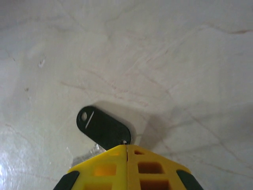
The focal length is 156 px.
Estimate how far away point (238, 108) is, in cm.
9.0
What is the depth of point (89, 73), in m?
0.13
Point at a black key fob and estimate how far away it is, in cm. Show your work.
Position in the image: (102, 127)
Endpoints: (95, 142), (111, 116)
Span in pixels = sqrt((111 - 95)^2 + (142 - 116)^2) = 31 px
Actual span: about 2.3 cm
Depth = focal length * actual span / span in pixels = 156 * 2.3 / 31 = 11.6 cm
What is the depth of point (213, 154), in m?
0.09
